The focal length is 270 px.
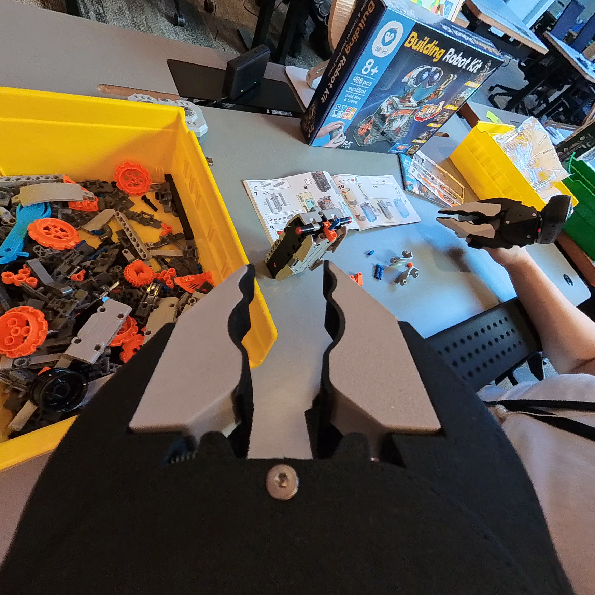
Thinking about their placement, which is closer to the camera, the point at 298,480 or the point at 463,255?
the point at 298,480

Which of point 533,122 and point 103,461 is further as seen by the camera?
point 533,122

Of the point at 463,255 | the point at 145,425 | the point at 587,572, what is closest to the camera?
the point at 145,425

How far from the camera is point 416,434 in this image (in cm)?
6.3

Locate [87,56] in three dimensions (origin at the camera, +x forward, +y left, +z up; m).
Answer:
(0.403, 0.322, 0.371)

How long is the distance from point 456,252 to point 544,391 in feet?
1.012

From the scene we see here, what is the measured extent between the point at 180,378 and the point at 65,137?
342 millimetres

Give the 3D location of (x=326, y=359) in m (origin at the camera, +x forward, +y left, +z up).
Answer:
(0.081, -0.008, -0.018)

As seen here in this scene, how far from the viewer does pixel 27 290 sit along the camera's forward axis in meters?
0.236

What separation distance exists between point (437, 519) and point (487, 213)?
1.986 ft

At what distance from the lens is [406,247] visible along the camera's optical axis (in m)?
0.535

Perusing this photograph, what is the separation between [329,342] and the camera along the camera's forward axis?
0.379 metres

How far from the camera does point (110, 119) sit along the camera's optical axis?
10.93 inches

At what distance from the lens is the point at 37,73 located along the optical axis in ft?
1.171

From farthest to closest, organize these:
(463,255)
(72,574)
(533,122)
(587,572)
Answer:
(533,122) > (463,255) > (587,572) > (72,574)

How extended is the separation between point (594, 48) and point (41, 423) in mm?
6588

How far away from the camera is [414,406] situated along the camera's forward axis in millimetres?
68

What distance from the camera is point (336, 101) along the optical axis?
1.525 feet

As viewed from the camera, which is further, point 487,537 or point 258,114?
point 258,114

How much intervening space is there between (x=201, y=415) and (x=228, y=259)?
0.227 m

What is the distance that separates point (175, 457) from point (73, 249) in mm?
303

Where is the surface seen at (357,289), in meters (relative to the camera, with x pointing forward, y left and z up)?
(0.110, -0.024, 0.003)

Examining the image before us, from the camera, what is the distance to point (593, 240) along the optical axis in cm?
80.0
